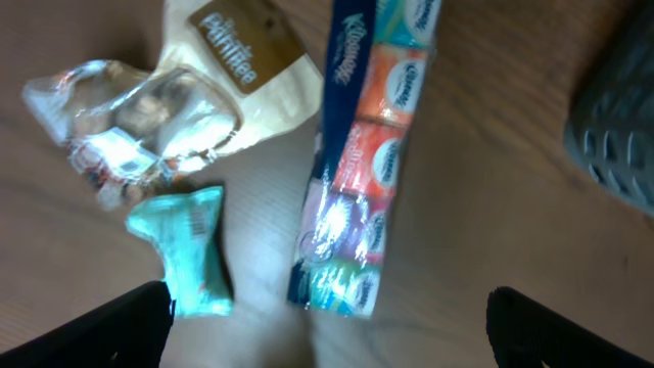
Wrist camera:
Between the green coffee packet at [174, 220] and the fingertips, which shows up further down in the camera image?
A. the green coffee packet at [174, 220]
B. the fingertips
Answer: B
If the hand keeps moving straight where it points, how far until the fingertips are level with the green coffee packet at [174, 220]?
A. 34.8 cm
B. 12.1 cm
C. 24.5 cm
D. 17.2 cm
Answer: D
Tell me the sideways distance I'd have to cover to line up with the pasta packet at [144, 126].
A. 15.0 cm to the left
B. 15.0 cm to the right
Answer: A
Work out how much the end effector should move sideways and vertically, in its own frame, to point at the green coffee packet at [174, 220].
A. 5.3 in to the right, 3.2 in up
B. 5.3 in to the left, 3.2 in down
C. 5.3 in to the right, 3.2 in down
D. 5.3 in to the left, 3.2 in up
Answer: B
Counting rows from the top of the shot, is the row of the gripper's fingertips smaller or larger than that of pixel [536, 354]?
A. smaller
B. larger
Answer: A
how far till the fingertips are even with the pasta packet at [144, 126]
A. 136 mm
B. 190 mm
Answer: B
